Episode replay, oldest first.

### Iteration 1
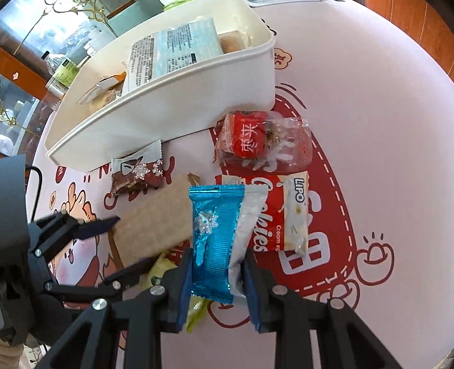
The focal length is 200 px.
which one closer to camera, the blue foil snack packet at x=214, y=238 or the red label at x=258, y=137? The nearer one is the blue foil snack packet.
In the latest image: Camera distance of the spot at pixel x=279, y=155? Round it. Its depth is about 16 centimeters.
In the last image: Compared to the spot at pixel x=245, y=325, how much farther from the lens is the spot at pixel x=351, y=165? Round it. Around 2 centimeters, I think.

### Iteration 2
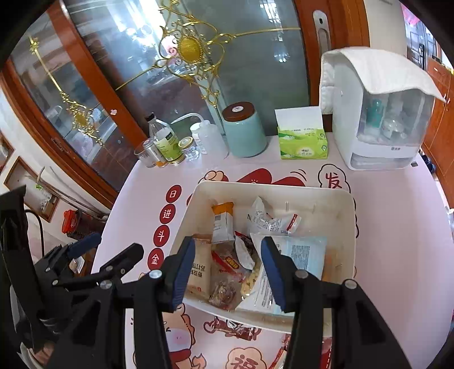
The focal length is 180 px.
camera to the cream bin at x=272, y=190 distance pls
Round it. Close to 32 centimeters.
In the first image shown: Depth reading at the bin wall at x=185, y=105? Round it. 16 centimeters or so.

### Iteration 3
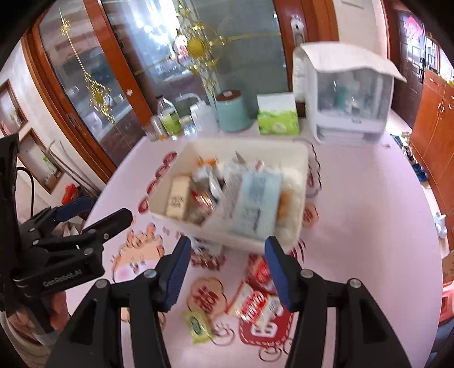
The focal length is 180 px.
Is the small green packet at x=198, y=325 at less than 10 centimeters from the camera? No.
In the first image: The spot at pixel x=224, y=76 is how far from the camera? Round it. The camera is 13 centimeters from the spot at pixel x=224, y=76.

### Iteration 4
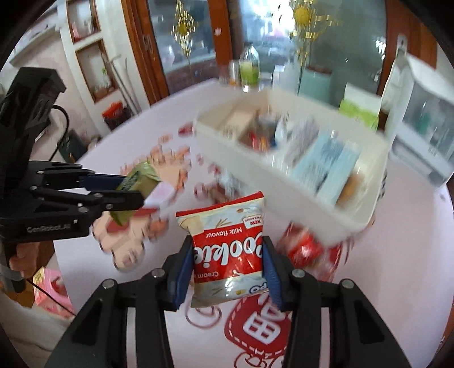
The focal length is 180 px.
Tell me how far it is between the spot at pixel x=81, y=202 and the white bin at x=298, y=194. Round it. Around 21 centimeters, point to point.
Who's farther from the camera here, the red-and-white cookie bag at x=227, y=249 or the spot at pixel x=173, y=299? Farther: the red-and-white cookie bag at x=227, y=249
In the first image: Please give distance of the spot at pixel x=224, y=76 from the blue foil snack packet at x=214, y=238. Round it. Close to 11 centimeters.
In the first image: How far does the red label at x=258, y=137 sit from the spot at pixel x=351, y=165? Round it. Somewhere around 9 centimeters.
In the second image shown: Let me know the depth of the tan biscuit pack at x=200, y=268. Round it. It's 30 centimeters away.
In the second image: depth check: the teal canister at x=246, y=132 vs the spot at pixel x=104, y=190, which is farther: I'd go with the spot at pixel x=104, y=190.
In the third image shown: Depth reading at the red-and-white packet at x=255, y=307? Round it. 25 centimeters.
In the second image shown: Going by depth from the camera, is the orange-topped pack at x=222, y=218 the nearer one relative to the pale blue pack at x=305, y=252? No.
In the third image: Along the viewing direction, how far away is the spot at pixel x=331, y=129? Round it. Around 39 centimeters.
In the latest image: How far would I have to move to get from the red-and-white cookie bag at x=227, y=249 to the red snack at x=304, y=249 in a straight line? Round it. My estimate is 12 centimeters.
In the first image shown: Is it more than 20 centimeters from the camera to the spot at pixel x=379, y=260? No.
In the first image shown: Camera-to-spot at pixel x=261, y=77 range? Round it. Depth: 14 centimeters.
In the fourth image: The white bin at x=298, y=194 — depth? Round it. Approximately 18 centimeters.
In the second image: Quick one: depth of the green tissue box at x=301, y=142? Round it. Somewhere near 39 centimeters.
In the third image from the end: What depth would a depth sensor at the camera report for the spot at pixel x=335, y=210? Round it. 30 centimeters from the camera.
